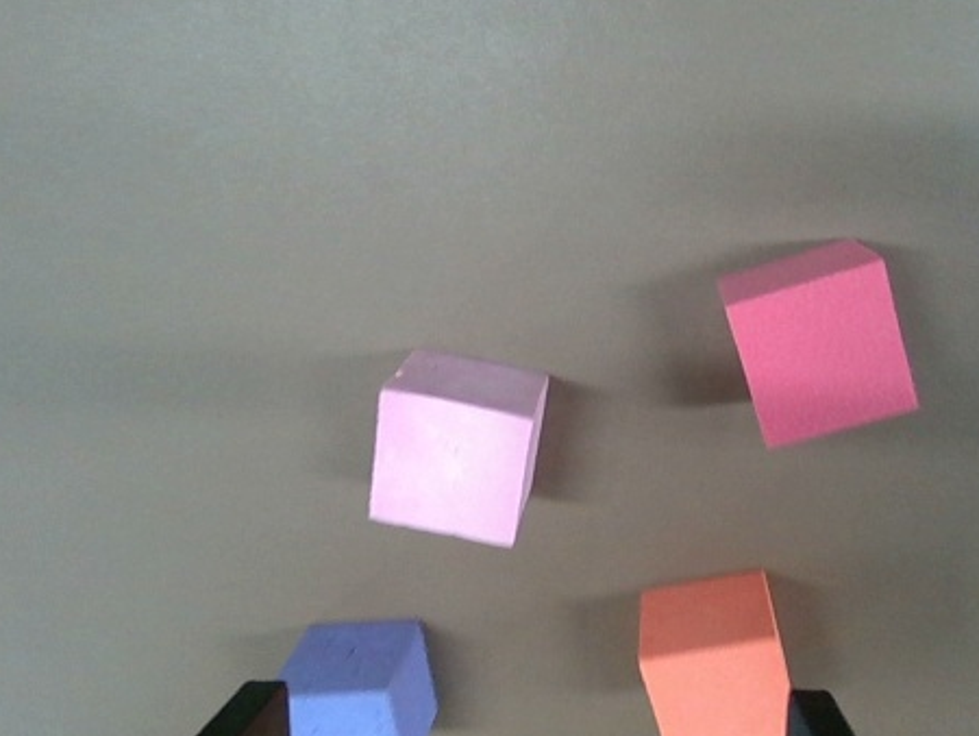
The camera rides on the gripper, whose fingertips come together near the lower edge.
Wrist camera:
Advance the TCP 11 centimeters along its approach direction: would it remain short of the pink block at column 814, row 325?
Yes.
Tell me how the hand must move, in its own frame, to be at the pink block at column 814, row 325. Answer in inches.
Right 3.6 inches, up 3.2 inches, forward 6.1 inches.
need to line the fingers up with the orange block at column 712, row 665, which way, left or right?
Right.
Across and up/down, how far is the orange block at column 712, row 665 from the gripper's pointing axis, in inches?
Right 2.5 inches, down 2.6 inches.
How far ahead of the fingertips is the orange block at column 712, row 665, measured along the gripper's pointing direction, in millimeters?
200 millimeters.
